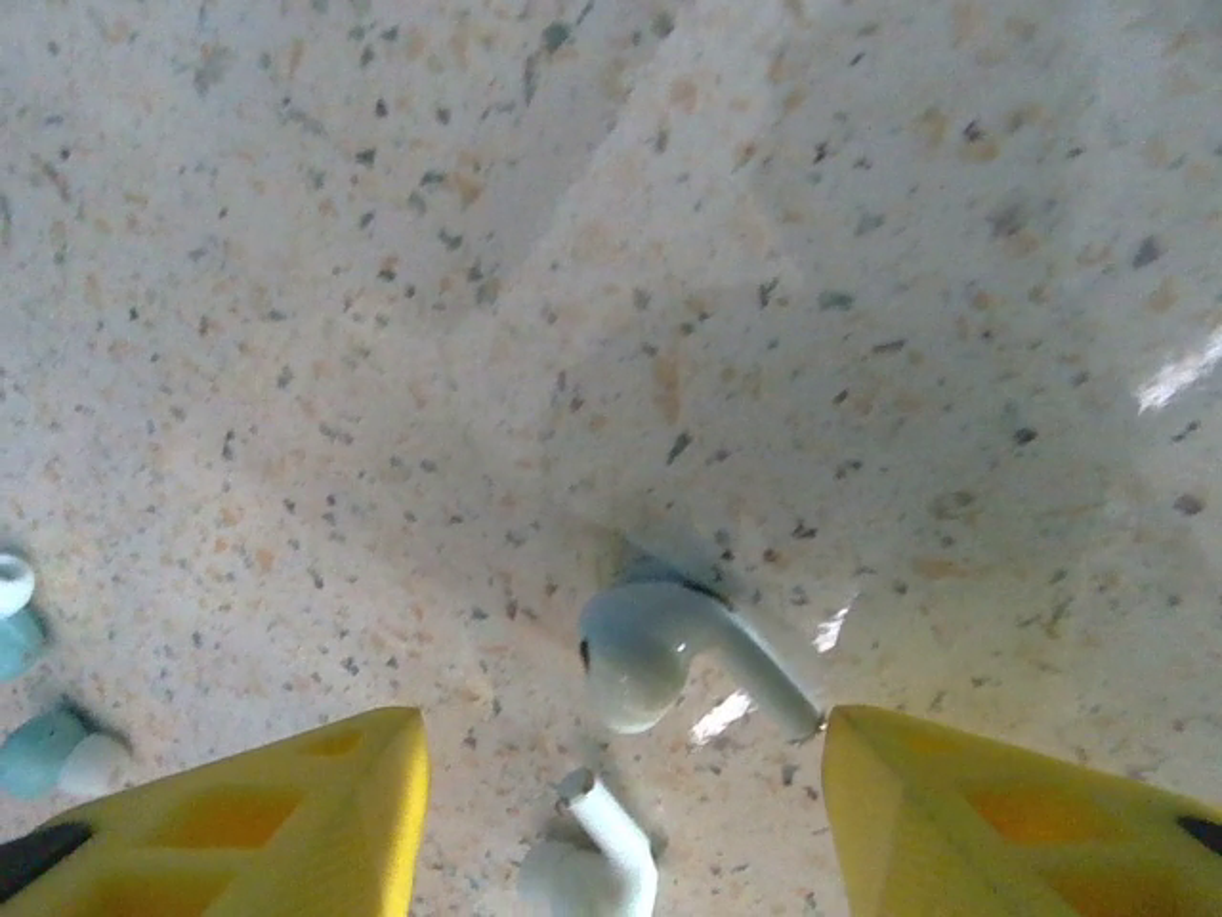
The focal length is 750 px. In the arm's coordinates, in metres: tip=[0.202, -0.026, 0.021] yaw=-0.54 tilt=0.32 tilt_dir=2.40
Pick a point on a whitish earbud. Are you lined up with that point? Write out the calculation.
Whitish earbud: at (642, 629)
Where the gripper would land: (629, 734)
Offset right in the image ~ 0.000 m
Offset up in the image ~ 0.013 m
Image right, in the arm's axes = (cos(yaw), sin(yaw)) = (cos(-0.54), sin(-0.54)) = (0.858, -0.514)
Image up, in the arm's axes = (-sin(yaw), cos(yaw)) = (0.514, 0.858)
Move = offset right * image right + offset up * image up = 0.000 * (0.858, -0.514) + 0.013 * (0.514, 0.858) = (0.007, 0.011) m
New position = tip + move = (0.202, -0.026) + (0.007, 0.011) = (0.209, -0.015) m
Distance to move = sqrt(0.007**2 + 0.011**2) = 0.013 m
Lined up (within 0.02 m)? 0.013 < 0.02, so yes
